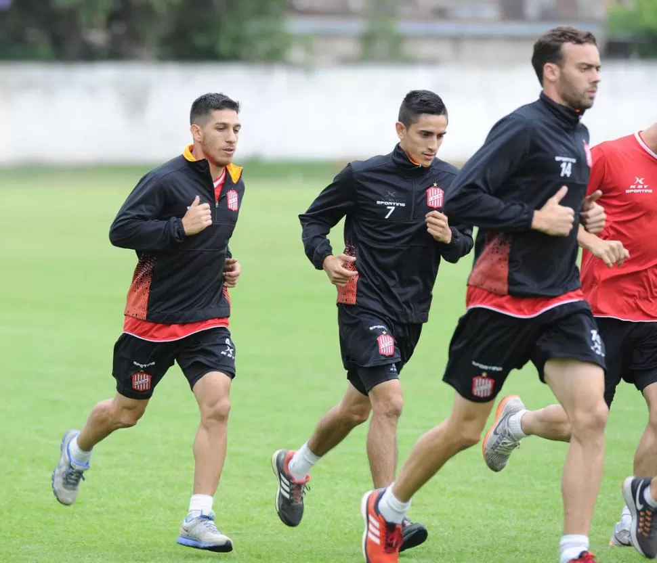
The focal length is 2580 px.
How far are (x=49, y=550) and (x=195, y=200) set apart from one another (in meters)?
2.18

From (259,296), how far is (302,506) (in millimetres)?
19658

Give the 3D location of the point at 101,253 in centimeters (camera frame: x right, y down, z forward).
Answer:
(-380, -47, 4328)

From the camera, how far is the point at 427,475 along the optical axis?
462 inches

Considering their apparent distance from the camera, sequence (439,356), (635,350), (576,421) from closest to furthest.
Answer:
(576,421) < (635,350) < (439,356)

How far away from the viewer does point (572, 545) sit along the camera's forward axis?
1075 cm

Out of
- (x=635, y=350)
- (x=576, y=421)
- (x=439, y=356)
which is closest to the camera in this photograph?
(x=576, y=421)

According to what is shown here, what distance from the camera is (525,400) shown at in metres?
21.1

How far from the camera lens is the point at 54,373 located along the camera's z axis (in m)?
23.0

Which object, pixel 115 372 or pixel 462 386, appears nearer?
pixel 462 386

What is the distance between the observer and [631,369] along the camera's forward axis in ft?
45.1

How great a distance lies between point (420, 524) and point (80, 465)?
2.76m

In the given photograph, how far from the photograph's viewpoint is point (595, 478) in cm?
1096

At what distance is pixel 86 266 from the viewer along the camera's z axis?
3994cm

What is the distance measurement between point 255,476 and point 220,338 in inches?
96.9

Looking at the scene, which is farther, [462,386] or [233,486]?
[233,486]

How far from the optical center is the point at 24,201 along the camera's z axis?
60531 millimetres

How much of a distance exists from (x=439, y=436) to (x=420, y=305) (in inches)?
100

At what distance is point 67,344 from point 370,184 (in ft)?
41.2

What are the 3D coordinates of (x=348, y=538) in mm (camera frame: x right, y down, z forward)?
(104, 1339, 13422)

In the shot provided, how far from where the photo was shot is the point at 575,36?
1142 cm

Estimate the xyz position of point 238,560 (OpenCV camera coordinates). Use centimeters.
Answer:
(-44, 135, 1246)

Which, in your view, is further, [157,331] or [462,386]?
[157,331]
